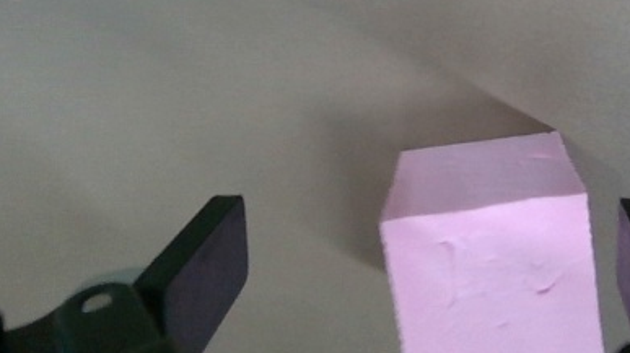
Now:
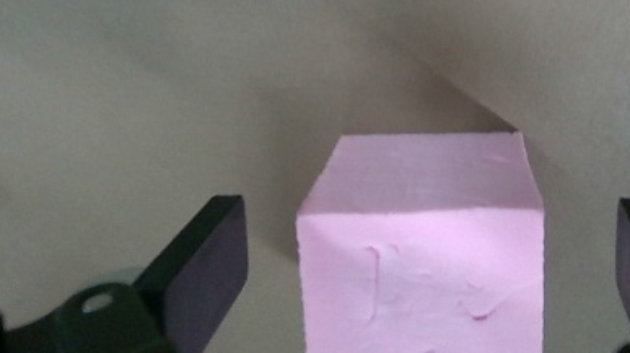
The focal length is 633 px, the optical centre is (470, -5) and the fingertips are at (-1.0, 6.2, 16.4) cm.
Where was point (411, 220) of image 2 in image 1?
[476, 215]
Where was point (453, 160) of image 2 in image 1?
[502, 161]
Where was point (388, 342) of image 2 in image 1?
[468, 320]
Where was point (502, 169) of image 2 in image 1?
[546, 164]
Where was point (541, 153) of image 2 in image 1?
[577, 147]
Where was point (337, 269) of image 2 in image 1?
[419, 263]
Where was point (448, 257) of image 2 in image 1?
[510, 243]
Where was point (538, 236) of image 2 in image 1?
[584, 217]
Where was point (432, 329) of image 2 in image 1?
[504, 305]
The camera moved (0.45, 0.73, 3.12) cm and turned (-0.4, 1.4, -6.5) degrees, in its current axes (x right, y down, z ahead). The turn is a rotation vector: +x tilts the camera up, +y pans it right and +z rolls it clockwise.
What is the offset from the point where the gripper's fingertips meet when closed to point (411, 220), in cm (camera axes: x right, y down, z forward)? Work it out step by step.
In image 1: (476, 215)
Lens distortion: small
Without the rotation = (476, 215) rotated by (0.4, -1.4, 6.5) degrees = (436, 209)
Parallax in x = 436 − 411 = 25 px
Pixels from centre = 436 − 470 = -34 px
Depth = (focal length × move right − pixels from centre × move ahead) ÷ parallax = (633 × 0.45 − (-34) × 3.12) ÷ 25 = (284.85 − (-106.08)) ÷ 25 = 390.93 ÷ 25 = 15.6 cm
Right of the camera = (x − centre x) × depth ÷ focal length = (411 − 470) × 15.6 ÷ 633 = -1.5 cm
Down from the camera = (y − centre y) × depth ÷ focal length = (220 − (-5)) × 15.6 ÷ 633 = 5.5 cm
Offset = (right, down, depth) − fingertips = (-1.5, 5.5, 15.6) − (-1.0, 6.2, 16.4) = (-0.5, -0.7, -0.8) cm
If I closed now, would that point be between the fingertips? yes
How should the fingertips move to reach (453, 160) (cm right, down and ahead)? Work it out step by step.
In image 1: (502, 161)
Lens distortion: small
Without the rotation = (502, 161) rotated by (0.4, -1.4, 6.5) degrees = (468, 158)
Parallax in x = 468 − 453 = 15 px
Pixels from centre = 468 − 470 = -2 px
Depth = (focal length × move right − pixels from centre × move ahead) ÷ parallax = (633 × 0.45 − (-2) × 3.12) ÷ 15 = (284.85 − (-6.24)) ÷ 15 = 291.09 ÷ 15 = 19.4 cm
Right of the camera = (x − centre x) × depth ÷ focal length = (453 − 470) × 19.4 ÷ 633 = -0.5 cm
Down from the camera = (y − centre y) × depth ÷ focal length = (160 − (-5)) × 19.4 ÷ 633 = 5.1 cm
Offset = (right, down, depth) − fingertips = (-0.5, 5.1, 19.4) − (-1.0, 6.2, 16.4) = (0.5, -1.1, 3.0) cm
If I closed now, would that point be between the fingertips? no
